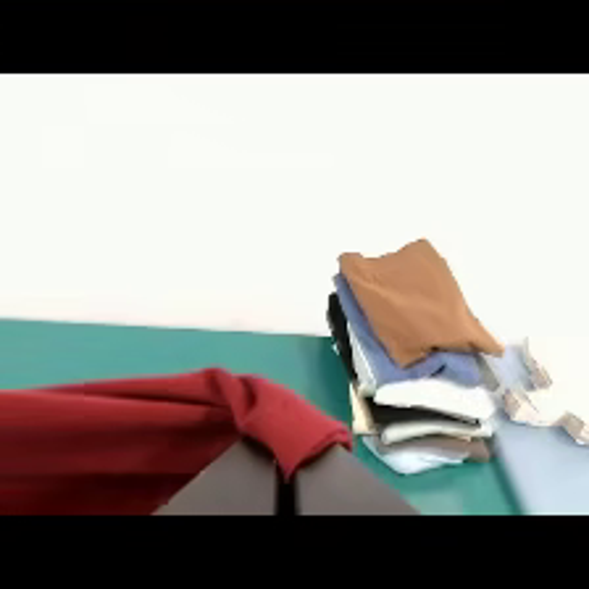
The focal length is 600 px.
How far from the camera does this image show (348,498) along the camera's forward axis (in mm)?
112

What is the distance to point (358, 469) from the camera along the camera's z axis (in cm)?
12.6

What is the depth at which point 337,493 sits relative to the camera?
0.117m

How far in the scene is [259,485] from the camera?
117mm
